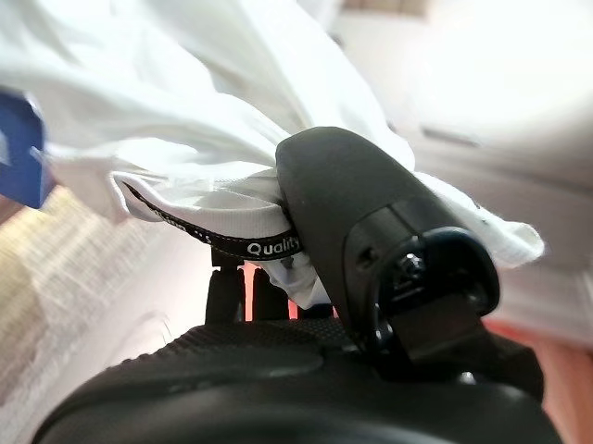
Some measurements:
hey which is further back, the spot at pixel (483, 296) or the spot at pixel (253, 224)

The spot at pixel (253, 224)

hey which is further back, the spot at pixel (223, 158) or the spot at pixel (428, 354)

The spot at pixel (223, 158)

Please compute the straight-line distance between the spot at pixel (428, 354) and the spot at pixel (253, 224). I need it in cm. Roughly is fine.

6 cm

